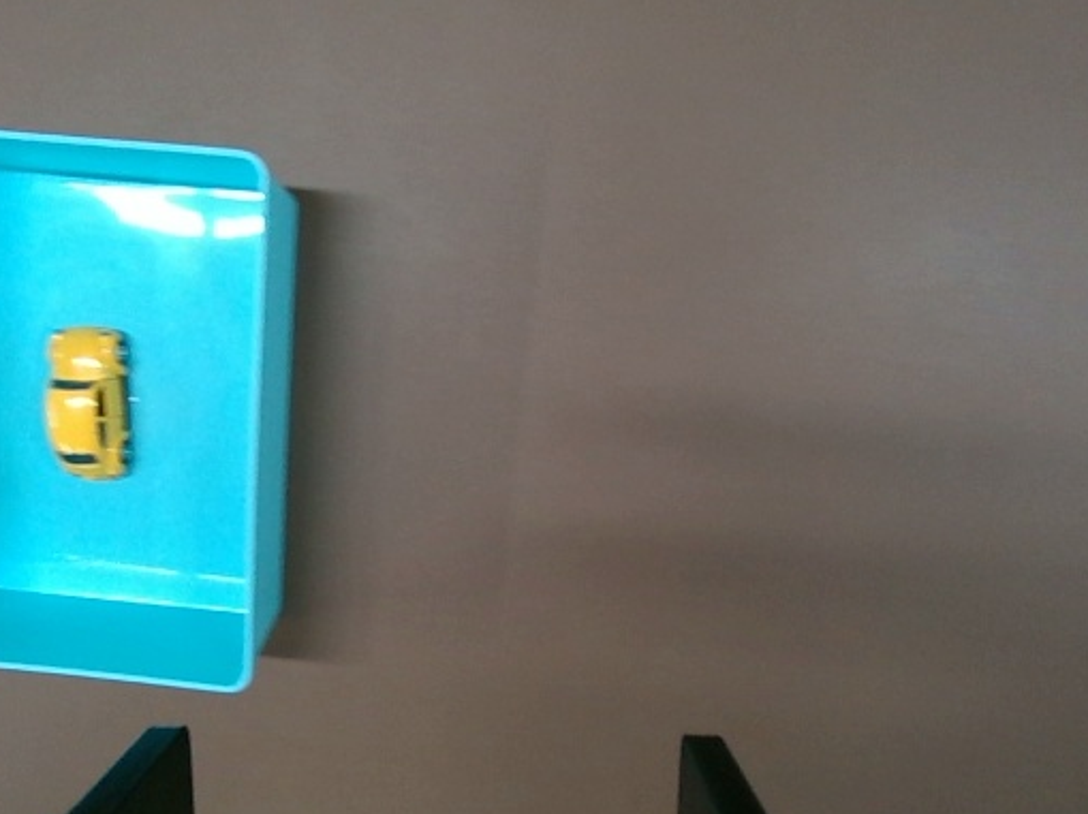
So how long's the yellow beetle car (centimetres)? Tell me briefly.
Answer:
10.2 centimetres.
